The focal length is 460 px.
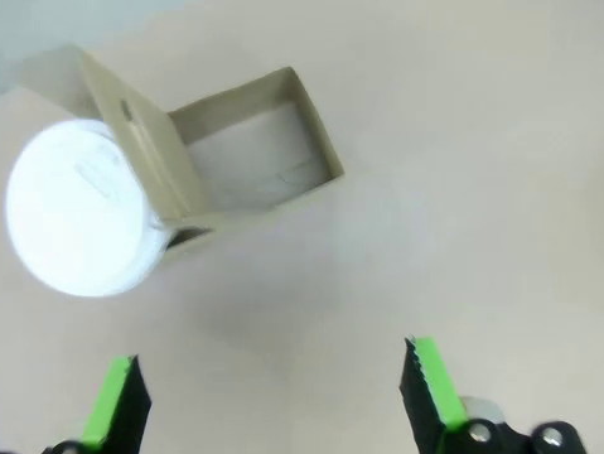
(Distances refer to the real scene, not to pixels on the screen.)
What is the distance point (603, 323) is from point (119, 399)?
17.65 inches

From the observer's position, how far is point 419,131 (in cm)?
38.5

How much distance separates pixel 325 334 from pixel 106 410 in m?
0.286

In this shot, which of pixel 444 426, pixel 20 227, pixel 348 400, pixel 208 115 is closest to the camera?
pixel 444 426

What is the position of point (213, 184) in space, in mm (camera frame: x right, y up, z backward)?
(-75, 36, -384)

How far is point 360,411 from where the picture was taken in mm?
383

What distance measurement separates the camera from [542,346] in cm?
38.4

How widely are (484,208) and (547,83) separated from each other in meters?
0.144

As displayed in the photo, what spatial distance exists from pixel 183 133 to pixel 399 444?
33.2 cm

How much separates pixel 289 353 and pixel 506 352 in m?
0.200

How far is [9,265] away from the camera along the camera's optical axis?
382 millimetres

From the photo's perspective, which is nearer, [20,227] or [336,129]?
[20,227]

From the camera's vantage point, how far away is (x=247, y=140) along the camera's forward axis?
38.4cm

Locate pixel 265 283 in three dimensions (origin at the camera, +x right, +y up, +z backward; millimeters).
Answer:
(-31, -47, -384)

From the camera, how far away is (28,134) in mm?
383

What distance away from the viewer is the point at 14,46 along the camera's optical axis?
1316 millimetres

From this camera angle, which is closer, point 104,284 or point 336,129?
point 104,284

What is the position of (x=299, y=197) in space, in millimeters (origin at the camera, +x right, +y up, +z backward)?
(-2, 25, -380)

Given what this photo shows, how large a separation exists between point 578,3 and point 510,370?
385mm

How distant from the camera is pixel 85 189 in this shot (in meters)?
0.215

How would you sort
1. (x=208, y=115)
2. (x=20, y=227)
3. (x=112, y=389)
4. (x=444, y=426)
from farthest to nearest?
(x=208, y=115) > (x=20, y=227) > (x=112, y=389) > (x=444, y=426)

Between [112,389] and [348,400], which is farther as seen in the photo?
[348,400]

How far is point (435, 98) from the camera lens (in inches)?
15.16
